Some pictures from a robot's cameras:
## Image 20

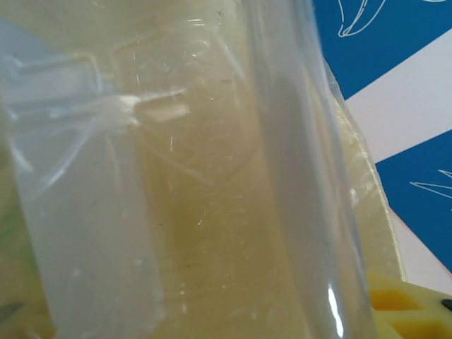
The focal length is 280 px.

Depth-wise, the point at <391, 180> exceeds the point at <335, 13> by 11.3 cm.
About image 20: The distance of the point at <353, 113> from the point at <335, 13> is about 15.1 cm.
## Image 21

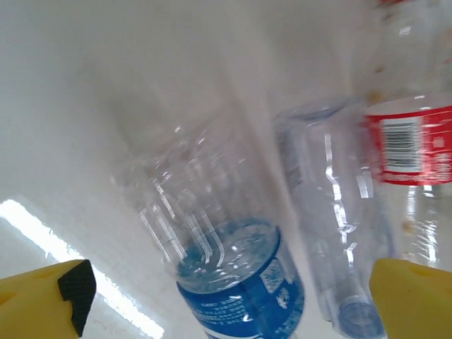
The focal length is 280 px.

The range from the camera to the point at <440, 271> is 7.8 cm.
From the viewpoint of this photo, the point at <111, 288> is 17.0 cm away.
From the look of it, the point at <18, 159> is 14.2 cm from the camera.
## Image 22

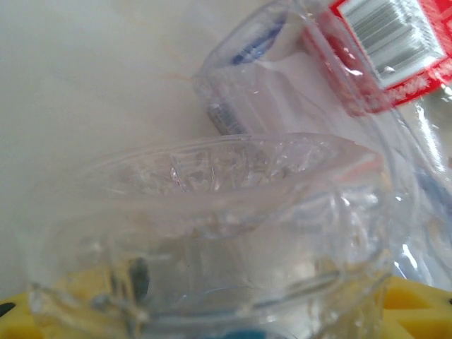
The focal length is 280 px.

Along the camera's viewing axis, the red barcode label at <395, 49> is 9.2 cm out.
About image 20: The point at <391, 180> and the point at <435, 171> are 6.5 cm apart.
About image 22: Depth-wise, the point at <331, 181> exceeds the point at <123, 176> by 3.3 cm.
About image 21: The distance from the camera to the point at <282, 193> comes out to 19.7 cm.
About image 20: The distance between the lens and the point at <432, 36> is 33.7 cm.
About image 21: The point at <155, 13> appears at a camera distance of 15.0 cm.
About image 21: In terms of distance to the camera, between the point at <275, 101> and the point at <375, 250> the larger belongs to the point at <375, 250>.
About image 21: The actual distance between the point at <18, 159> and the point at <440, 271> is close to 18.3 cm.
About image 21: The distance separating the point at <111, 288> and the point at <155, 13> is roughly 16.3 cm.
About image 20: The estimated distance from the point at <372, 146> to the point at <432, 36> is 17.4 cm.
